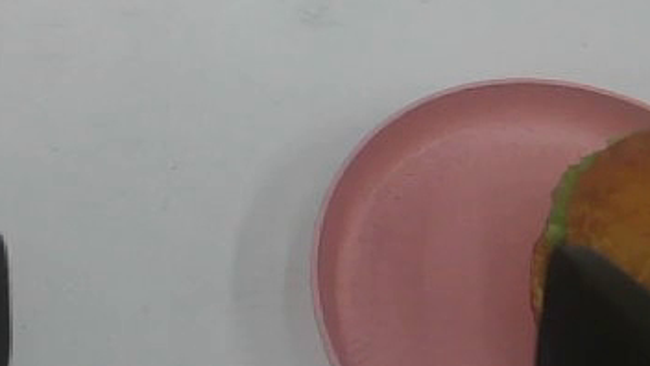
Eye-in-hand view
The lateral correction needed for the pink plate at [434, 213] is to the right.
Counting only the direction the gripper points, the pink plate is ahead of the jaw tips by 254 millimeters.
